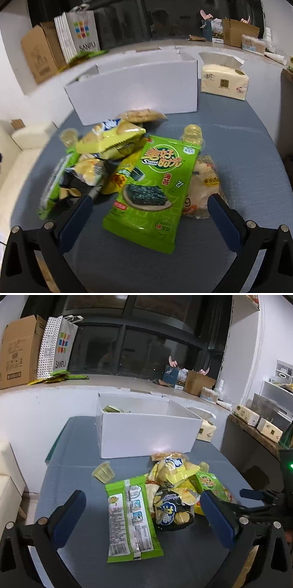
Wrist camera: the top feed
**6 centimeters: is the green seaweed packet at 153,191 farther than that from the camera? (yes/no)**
Yes

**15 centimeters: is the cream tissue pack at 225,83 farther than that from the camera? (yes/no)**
Yes

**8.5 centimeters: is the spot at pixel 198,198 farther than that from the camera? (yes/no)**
Yes

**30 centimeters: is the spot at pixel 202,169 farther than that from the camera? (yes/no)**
No

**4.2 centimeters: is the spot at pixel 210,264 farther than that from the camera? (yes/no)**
Yes

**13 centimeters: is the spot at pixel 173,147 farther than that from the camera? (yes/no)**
Yes

